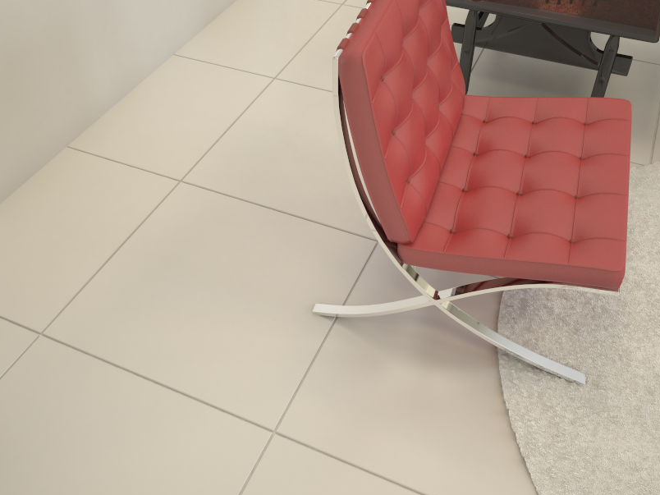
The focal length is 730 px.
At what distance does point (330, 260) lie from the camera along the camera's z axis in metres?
2.14

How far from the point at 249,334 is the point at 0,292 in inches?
28.8

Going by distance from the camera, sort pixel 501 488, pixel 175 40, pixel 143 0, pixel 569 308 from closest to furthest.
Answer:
pixel 501 488
pixel 569 308
pixel 143 0
pixel 175 40

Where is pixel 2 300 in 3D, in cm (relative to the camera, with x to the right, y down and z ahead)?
(-92, 15, 201)

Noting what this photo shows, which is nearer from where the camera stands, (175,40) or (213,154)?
(213,154)

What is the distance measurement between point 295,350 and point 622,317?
87cm

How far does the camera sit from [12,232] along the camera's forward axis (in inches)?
86.8

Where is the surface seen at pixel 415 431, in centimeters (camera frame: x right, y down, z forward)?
(20, 43, 175)

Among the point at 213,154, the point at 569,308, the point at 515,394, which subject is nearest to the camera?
the point at 515,394

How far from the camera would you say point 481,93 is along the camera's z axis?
277 centimetres

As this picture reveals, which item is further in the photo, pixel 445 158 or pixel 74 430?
pixel 445 158

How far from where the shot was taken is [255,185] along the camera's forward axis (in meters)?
2.37

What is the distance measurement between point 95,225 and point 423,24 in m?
1.17

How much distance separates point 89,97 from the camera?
2.55m

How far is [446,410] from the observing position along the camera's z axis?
1.79 metres

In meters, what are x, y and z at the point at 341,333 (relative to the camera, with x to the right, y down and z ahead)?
(0.03, 0.23, 1.95)

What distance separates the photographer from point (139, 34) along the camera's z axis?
2.71 m

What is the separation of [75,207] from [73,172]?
7.2 inches

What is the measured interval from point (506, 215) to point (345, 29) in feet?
5.45

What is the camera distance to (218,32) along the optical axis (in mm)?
3109

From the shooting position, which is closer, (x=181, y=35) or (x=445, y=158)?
(x=445, y=158)

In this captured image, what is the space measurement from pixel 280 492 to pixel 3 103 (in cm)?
143

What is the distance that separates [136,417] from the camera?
1761mm
